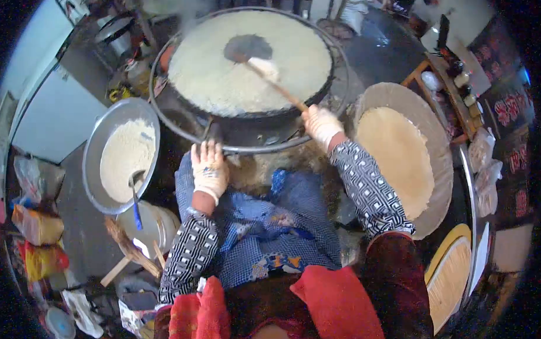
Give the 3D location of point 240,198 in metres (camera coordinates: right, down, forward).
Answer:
(-0.100, 0.097, 0.582)

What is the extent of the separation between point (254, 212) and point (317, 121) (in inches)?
13.07

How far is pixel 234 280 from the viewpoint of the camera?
1.070ft

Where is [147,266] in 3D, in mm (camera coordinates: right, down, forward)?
(-450, 364, 481)

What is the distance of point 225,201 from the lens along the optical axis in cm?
56.0

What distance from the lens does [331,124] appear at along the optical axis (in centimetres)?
40.8

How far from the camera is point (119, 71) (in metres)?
0.75

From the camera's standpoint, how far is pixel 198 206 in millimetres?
378

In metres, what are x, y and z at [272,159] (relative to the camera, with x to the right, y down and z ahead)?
(0.010, -0.056, 1.017)

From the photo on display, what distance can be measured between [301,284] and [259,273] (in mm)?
141

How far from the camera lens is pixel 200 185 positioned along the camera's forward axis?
0.41 meters

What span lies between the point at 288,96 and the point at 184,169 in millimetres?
382

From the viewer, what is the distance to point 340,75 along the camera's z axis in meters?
1.14

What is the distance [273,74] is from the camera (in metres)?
0.49

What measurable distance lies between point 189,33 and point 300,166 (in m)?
0.89

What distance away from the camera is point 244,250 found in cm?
40.1
